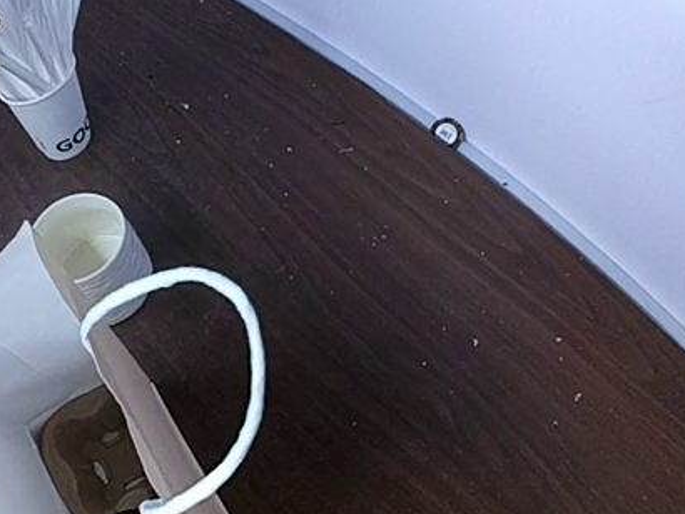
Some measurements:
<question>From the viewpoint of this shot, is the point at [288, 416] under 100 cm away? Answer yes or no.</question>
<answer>Yes.</answer>
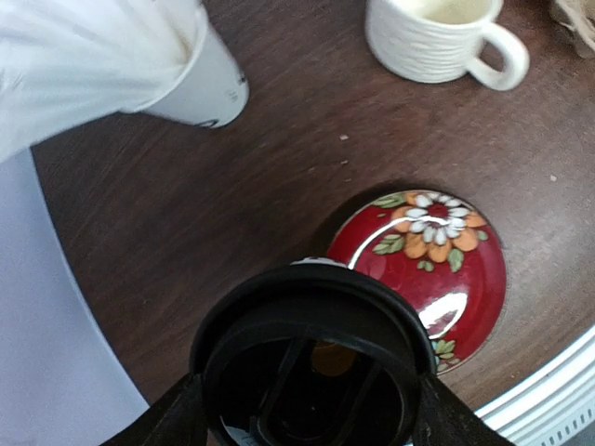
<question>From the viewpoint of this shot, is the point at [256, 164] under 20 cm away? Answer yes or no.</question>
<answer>No.</answer>
